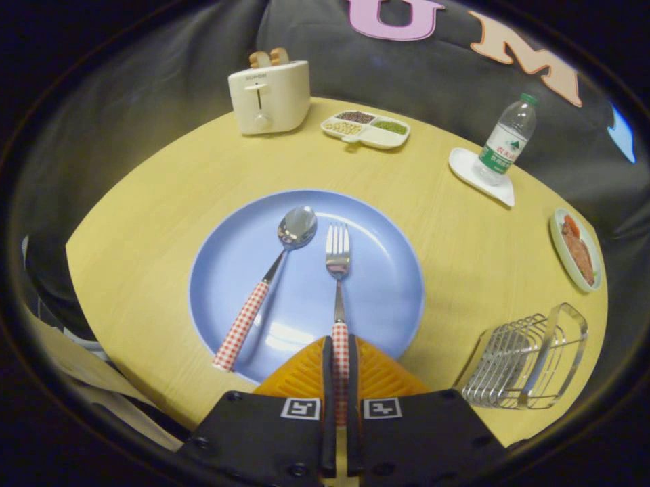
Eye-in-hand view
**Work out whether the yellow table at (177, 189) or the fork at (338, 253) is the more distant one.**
the yellow table

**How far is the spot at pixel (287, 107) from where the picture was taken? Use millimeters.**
322 mm

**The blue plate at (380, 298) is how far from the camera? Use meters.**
0.190 m

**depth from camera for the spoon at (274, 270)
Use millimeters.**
202 mm

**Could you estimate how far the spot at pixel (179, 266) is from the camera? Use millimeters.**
224 mm

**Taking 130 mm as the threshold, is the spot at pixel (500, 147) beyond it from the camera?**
yes

